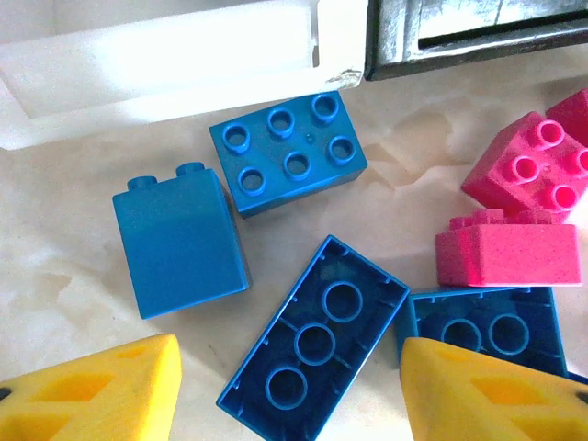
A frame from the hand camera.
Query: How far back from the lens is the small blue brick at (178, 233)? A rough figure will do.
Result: 11 centimeters
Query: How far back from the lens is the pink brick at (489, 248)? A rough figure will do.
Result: 11 centimeters
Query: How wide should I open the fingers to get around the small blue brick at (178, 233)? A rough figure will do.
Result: 3 centimeters
